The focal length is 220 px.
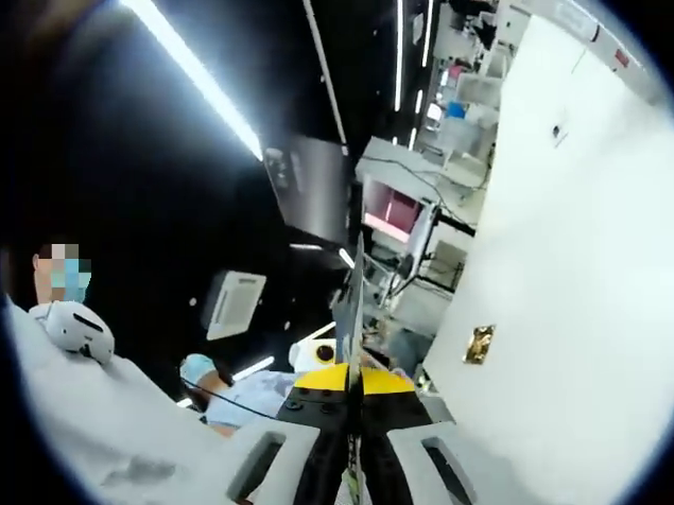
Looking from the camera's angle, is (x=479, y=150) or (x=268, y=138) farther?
(x=479, y=150)

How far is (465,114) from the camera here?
194.4 cm

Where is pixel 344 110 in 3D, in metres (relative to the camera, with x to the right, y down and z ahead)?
(0.090, -2.525, 3.424)

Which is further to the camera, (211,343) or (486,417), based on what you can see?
(211,343)

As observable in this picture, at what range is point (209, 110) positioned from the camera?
56.88 inches

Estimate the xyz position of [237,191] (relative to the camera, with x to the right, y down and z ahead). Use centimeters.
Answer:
(-110.0, -67.6, 223.8)

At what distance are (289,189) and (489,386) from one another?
90.4cm

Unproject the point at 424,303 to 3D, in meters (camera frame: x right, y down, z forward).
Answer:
(0.707, 0.418, 1.701)

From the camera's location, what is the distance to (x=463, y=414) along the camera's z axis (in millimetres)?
201

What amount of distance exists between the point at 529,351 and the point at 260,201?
9.273 feet

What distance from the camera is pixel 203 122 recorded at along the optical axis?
4.775 feet

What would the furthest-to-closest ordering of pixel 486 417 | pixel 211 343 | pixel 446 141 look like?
pixel 211 343 → pixel 446 141 → pixel 486 417

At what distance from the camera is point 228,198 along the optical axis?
2164 mm

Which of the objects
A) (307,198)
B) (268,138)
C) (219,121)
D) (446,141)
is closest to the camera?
(268,138)

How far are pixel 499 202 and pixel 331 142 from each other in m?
0.465

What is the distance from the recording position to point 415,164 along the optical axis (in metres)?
4.069

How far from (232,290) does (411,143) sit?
495.4 centimetres

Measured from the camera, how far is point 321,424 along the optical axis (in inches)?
2.32

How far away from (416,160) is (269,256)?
332.4 cm

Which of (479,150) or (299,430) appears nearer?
(299,430)

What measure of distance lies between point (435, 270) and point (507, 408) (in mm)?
2183

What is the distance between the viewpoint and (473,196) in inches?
125.18

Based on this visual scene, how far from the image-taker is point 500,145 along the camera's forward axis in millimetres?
497
